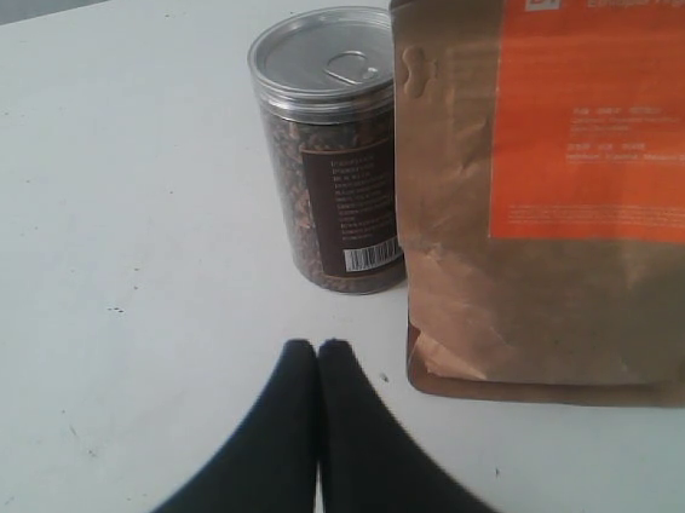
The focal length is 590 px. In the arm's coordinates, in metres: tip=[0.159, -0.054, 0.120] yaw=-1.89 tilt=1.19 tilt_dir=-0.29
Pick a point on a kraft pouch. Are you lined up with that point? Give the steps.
Kraft pouch: pixel (540, 203)
Spot straight below the gripper: below the picture
Error right in the picture ≈ 0.072 m
Error up in the picture ≈ 0.082 m
Picture right, in the arm's axes = (cos(yaw), sin(yaw)) = (cos(-1.89), sin(-1.89)) = (-0.314, -0.949)
Picture up, in the arm's axes = (-sin(yaw), cos(yaw)) = (0.949, -0.314)
Move = error right × picture right + error up × picture up = 0.072 × (-0.314, -0.949) + 0.082 × (0.949, -0.314) = (0.055, -0.094) m
Goal = tip + move = (0.159, -0.054) + (0.055, -0.094) = (0.214, -0.148) m
Length of the move = √(0.055² + (-0.094)²) = 0.109 m
Lined up (within 0.02 m)? 0.109 ≥ 0.02, so no
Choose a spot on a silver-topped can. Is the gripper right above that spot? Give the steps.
Silver-topped can: pixel (328, 143)
Spot straight below the gripper: below the picture
Error right in the picture ≈ 0.004 m
Error up in the picture ≈ 0.131 m
Picture right, in the arm's axes = (cos(yaw), sin(yaw)) = (cos(-1.89), sin(-1.89)) = (-0.314, -0.949)
Picture up, in the arm's axes = (-sin(yaw), cos(yaw)) = (0.949, -0.314)
Move = error right × picture right + error up × picture up = 0.004 × (-0.314, -0.949) + 0.131 × (0.949, -0.314) = (0.123, -0.045) m
Goal = tip + move = (0.159, -0.054) + (0.123, -0.045) = (0.282, -0.099) m
Length of the move = √(0.123² + (-0.045)²) = 0.131 m
Lined up (within 0.02 m)? 0.131 ≥ 0.02, so no
